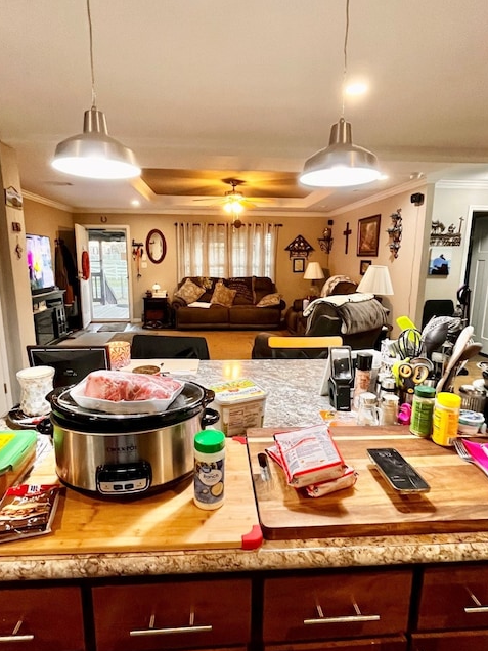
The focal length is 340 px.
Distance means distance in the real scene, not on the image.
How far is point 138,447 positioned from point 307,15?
1.89m

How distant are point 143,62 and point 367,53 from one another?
1.22m

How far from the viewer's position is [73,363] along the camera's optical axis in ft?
4.70

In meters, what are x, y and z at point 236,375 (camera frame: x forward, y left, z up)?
(1.77, 0.04, -0.26)

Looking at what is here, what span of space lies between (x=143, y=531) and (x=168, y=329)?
6671 mm

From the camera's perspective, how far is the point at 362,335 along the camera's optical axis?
411cm

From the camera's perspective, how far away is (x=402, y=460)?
3.17 feet

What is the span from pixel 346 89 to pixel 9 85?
215 cm

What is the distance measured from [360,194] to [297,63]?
4135 mm

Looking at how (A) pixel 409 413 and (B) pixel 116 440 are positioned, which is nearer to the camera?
(B) pixel 116 440

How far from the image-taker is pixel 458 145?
11.1 ft

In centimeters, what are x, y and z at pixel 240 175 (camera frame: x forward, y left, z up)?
(499, 5, 219)

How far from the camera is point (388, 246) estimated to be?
5.16 m

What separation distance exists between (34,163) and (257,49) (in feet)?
10.4

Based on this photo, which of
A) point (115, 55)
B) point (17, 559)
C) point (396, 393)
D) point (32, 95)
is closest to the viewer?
point (17, 559)

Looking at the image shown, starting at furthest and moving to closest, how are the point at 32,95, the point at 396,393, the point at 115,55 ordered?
the point at 32,95, the point at 115,55, the point at 396,393

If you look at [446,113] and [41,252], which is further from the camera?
[41,252]

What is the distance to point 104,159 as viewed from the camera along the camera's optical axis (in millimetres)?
1166

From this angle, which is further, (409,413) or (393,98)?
(393,98)

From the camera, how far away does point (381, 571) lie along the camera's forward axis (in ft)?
2.51

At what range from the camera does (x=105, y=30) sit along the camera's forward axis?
5.28 feet

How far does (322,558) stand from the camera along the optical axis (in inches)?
28.7

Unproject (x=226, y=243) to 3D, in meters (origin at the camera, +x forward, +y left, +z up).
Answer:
(7.83, 0.40, 1.88)
